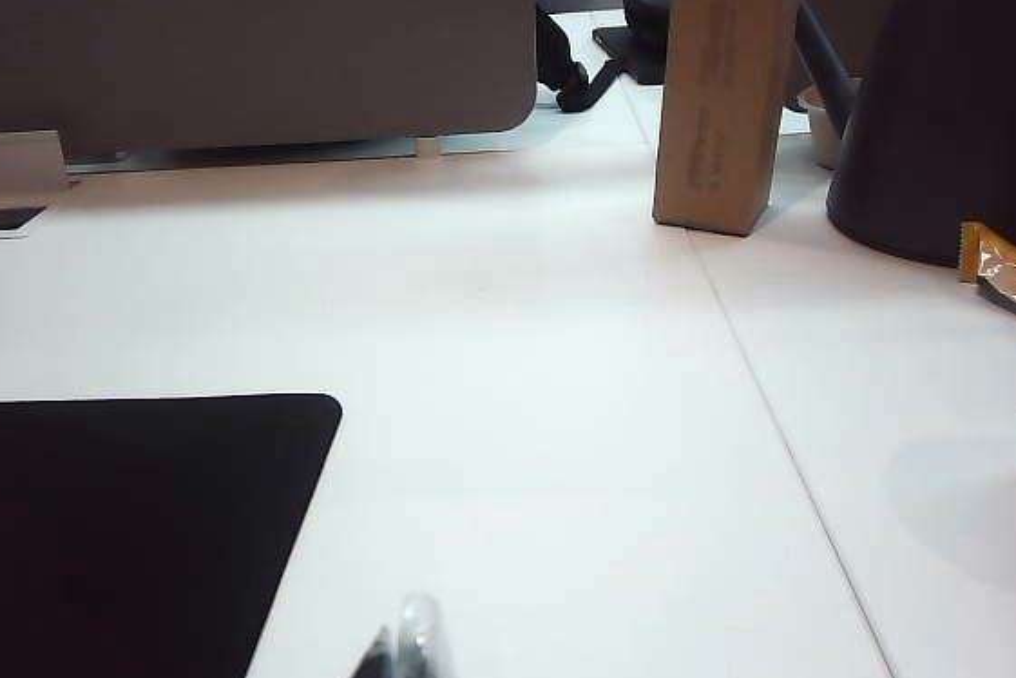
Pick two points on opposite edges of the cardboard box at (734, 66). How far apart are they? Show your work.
True size ≈ 7.4 cm
Edges: (668, 58), (788, 74)
Apparent size = √((788 - 668)² + (74 - 58)²) = 121 px
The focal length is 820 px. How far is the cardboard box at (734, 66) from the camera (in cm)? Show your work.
Depth = focal length × true size / apparent size = 820 × 7.4 / 121 = 50.1 cm
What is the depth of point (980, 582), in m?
0.285
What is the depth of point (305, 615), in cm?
29.4
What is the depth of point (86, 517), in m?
0.344
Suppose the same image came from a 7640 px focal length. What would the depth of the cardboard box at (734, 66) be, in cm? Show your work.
Depth = focal length × true size / apparent size = 7640 × 7.4 / 121 = 467.2 cm
